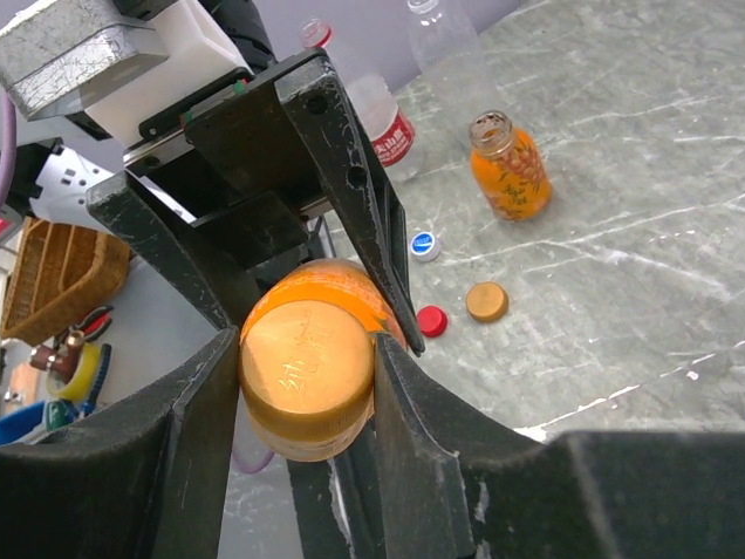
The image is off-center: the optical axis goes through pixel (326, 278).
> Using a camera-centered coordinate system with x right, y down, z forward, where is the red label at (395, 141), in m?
[0.079, -0.158, 0.585]
